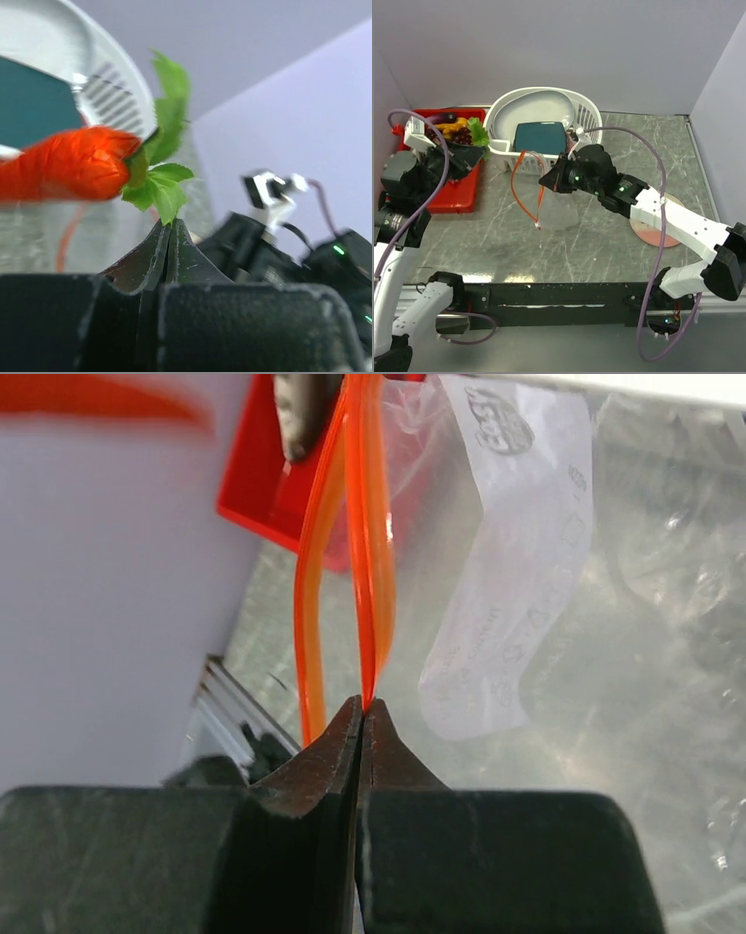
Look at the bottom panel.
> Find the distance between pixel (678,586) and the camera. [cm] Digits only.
30.5
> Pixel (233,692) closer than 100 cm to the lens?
yes
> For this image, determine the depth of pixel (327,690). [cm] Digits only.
53.3
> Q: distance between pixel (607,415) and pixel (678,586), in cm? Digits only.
14.3
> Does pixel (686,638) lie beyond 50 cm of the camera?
no
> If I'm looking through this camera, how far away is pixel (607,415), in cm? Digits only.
34.3
